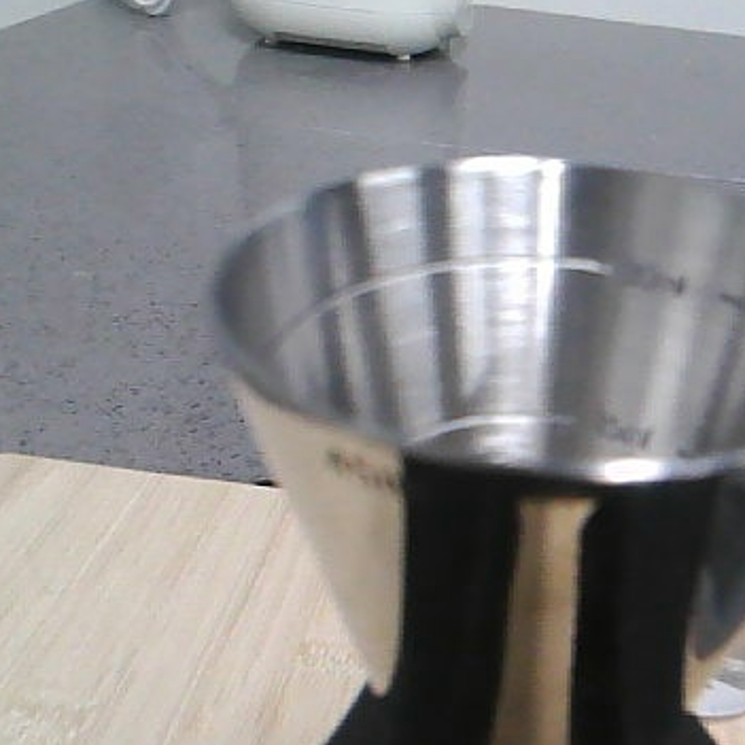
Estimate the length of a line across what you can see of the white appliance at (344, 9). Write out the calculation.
Actual span ≈ 21.2 cm
Endpoints: (232, 9), (470, 9)
Span in the image = 470 - 232 = 238 px
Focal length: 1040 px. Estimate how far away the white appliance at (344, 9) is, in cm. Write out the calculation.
Distance = focal length * actual span / span in the image = 1040 * 21.2 / 238 = 92.6 cm
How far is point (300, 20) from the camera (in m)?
0.913
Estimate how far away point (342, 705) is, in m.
0.254
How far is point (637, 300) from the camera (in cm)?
9.7
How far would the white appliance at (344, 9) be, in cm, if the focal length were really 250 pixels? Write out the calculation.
Distance = focal length * actual span / span in the image = 250 * 21.2 / 238 = 22.3 cm
